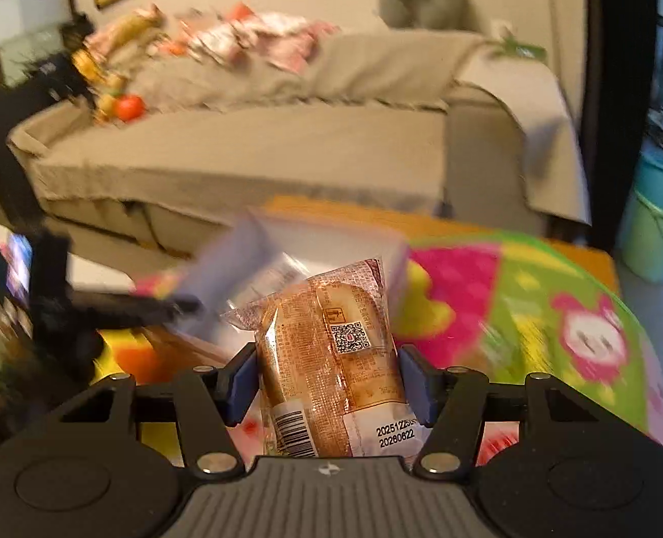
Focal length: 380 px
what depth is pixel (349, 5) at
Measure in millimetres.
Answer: Roughly 1302 millimetres from the viewpoint.
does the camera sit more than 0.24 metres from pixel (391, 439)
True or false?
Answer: false
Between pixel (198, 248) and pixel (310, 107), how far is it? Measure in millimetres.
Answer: Around 651 millimetres, point to point.
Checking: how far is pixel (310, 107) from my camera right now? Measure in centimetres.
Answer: About 130.0 centimetres from the camera.
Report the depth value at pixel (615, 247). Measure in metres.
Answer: Somewhere near 1.179 metres.
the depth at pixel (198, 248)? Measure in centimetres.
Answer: 128.2 centimetres, roughly.
